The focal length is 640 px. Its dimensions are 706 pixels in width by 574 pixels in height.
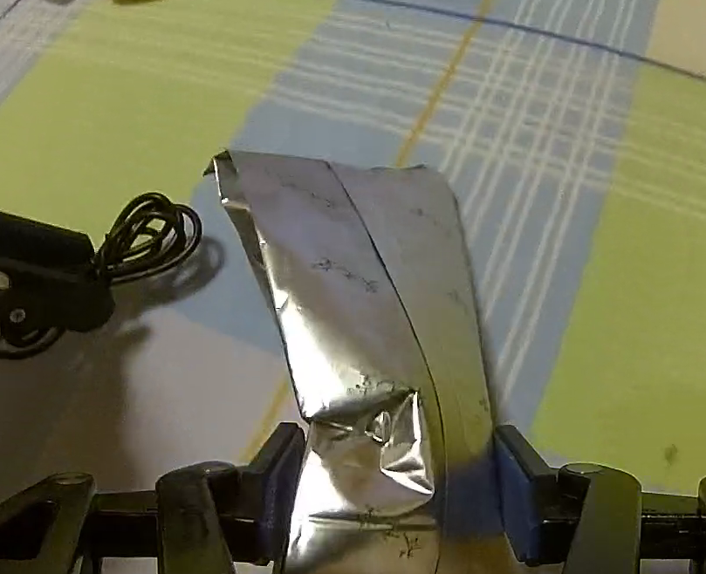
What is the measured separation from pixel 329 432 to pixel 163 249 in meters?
0.133

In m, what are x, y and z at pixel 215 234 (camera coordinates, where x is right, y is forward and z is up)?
(-0.050, 0.233, 0.019)

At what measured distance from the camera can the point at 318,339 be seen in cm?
11.2

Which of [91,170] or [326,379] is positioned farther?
[91,170]

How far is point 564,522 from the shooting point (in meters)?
0.090

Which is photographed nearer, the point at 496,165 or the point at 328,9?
the point at 496,165

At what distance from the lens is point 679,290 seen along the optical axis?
195mm

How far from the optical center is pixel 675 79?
23.6 cm

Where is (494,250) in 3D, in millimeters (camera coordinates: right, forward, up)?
(46, 212, 12)

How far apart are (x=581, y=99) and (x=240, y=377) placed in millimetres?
164

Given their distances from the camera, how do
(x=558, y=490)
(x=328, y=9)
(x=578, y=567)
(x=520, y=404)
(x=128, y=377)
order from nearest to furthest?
(x=578, y=567), (x=558, y=490), (x=520, y=404), (x=128, y=377), (x=328, y=9)

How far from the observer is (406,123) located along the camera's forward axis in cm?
24.4

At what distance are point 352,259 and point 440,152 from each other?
0.127m

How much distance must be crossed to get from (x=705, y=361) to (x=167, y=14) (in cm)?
28.7

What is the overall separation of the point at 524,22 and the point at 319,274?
200mm

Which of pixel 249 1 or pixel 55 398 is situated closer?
pixel 55 398

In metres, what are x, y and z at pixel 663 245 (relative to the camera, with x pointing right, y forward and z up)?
(0.105, 0.204, 0.014)

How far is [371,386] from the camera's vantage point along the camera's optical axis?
0.353 ft

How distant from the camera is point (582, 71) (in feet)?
0.800

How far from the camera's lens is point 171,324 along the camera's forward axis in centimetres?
21.7

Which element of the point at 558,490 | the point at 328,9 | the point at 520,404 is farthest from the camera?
the point at 328,9

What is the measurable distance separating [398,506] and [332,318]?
0.112 feet

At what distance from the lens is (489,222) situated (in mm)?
218
